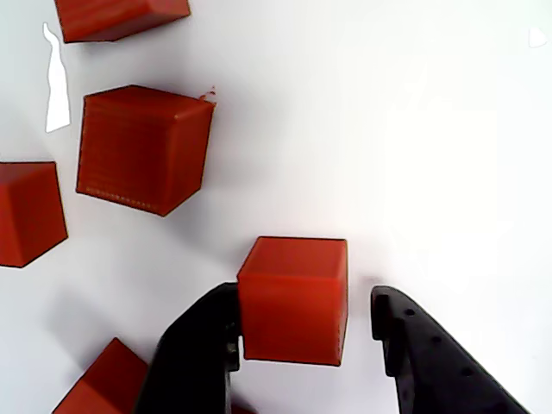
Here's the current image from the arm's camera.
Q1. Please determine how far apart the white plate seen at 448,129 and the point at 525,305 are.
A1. 0.048 m

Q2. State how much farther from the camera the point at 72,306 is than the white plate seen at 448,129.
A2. 0.032 m

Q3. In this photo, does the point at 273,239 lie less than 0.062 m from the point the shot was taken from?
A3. No

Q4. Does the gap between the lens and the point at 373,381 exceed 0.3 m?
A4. No

